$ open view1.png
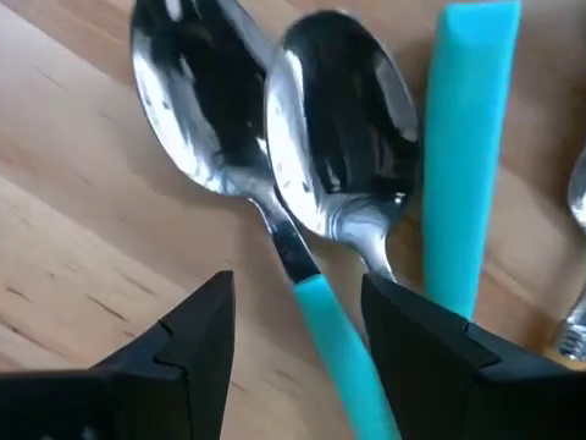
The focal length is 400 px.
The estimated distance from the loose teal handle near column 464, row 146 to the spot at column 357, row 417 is 8.2 cm.
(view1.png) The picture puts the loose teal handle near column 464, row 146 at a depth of 9.7 cm.
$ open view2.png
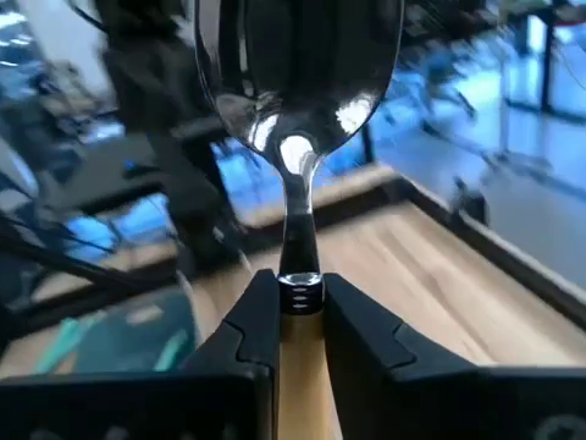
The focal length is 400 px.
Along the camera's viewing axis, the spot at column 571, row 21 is 361.1 cm out.
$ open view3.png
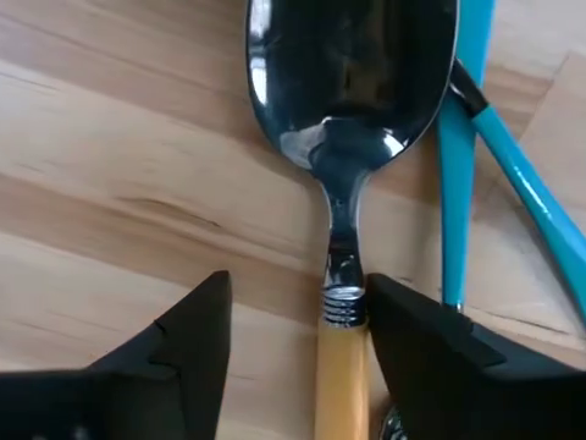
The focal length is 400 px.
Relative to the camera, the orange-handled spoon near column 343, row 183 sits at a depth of 8.5 cm.
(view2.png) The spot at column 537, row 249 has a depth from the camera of 180.2 cm.
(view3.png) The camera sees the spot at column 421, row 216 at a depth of 9.9 cm.
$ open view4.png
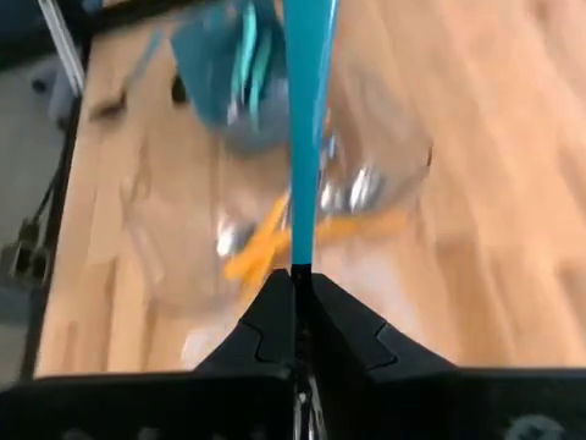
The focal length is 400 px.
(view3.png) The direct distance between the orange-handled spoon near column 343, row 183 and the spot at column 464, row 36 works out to 3.7 cm.
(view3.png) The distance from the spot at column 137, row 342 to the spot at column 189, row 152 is 4.5 cm.
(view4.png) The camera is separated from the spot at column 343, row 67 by 50.9 cm.
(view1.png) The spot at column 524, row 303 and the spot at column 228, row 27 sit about 11.9 cm from each other.
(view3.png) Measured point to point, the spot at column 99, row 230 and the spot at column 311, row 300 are 5.8 cm apart.
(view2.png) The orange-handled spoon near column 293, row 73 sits 9.3 cm from the camera.
